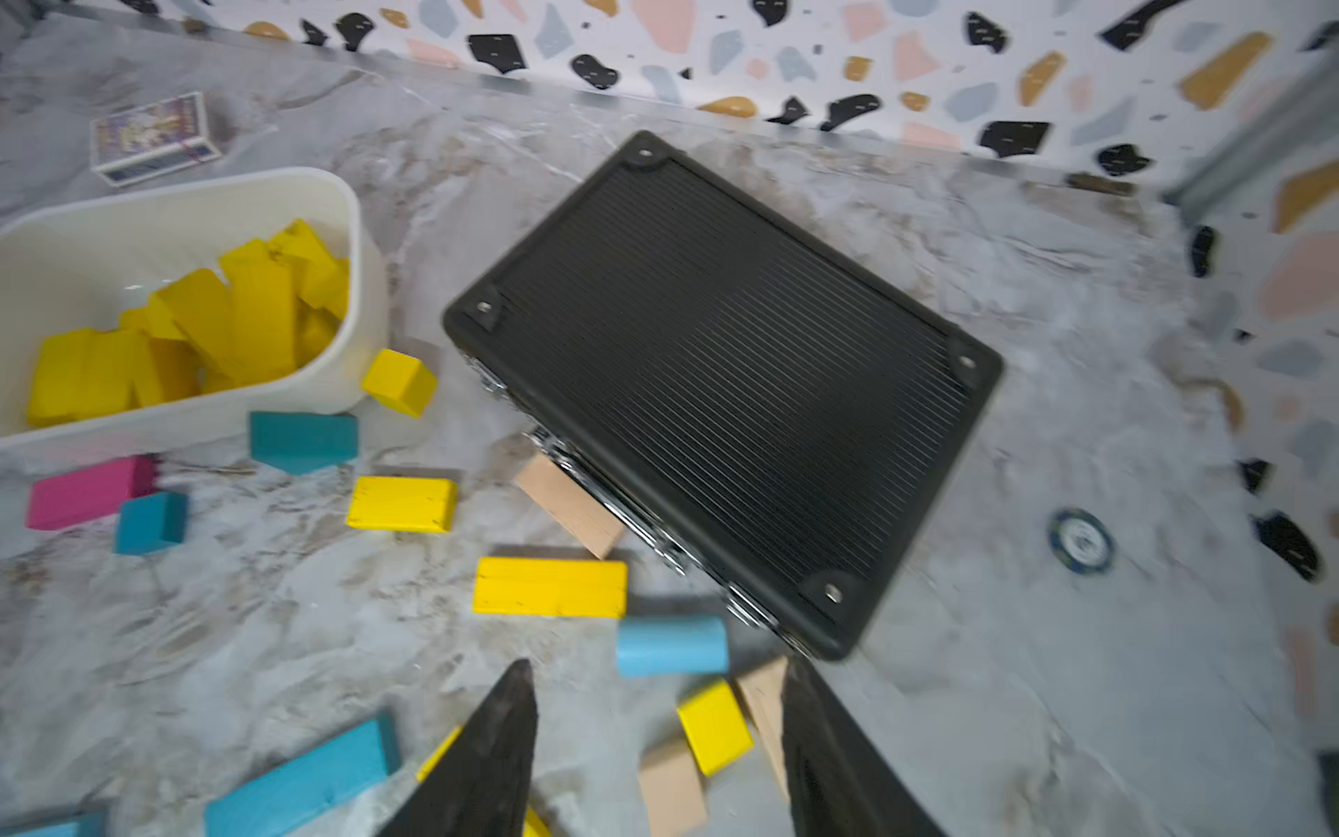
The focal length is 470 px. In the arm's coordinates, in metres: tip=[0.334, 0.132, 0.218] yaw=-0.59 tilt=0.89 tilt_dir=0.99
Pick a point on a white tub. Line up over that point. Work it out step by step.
White tub: at (218, 189)
Spot straight below the gripper: (664, 658)
Error right in the picture ≈ -0.306 m
Error up in the picture ≈ 0.270 m
Picture right, in the arm's axes = (cos(yaw), sin(yaw)) = (cos(-0.59), sin(-0.59)) = (0.831, -0.556)
Picture up, in the arm's axes = (-sin(yaw), cos(yaw)) = (0.556, 0.831)
Move = error right · picture right + error up · picture up = -0.306 · (0.831, -0.556) + 0.270 · (0.556, 0.831) = (-0.104, 0.395) m
Target = tip + move = (0.334, 0.132) + (-0.104, 0.395) = (0.230, 0.527) m
Length of the move = √((-0.104)² + 0.395²) = 0.408 m
Lined up before moving (within 0.02 m)? 0.408 ≥ 0.02, so no
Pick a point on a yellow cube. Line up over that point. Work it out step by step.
Yellow cube: at (713, 726)
Spot straight below the gripper: (664, 658)
Error right in the picture ≈ 0.026 m
Error up in the picture ≈ -0.030 m
Picture right, in the arm's axes = (cos(yaw), sin(yaw)) = (cos(-0.59), sin(-0.59)) = (0.831, -0.556)
Picture up, in the arm's axes = (-sin(yaw), cos(yaw)) = (0.556, 0.831)
Move = error right · picture right + error up · picture up = 0.026 · (0.831, -0.556) + (-0.030) · (0.556, 0.831) = (0.005, -0.039) m
Target = tip + move = (0.334, 0.132) + (0.005, -0.039) = (0.339, 0.093) m
Length of the move = √(0.005² + (-0.039)²) = 0.039 m
Lined up before moving (within 0.02 m)? 0.039 ≥ 0.02, so no
